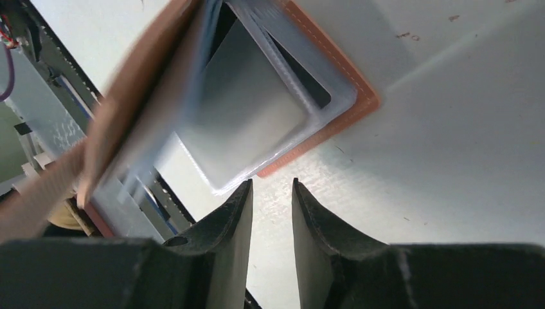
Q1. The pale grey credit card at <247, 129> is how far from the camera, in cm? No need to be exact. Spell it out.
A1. sixteen centimetres

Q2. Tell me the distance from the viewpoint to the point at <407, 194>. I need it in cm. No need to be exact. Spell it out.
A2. thirteen centimetres

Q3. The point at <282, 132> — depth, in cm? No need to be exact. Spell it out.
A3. fifteen centimetres

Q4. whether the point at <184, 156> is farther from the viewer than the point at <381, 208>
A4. yep

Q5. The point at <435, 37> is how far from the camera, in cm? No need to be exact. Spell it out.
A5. ten centimetres

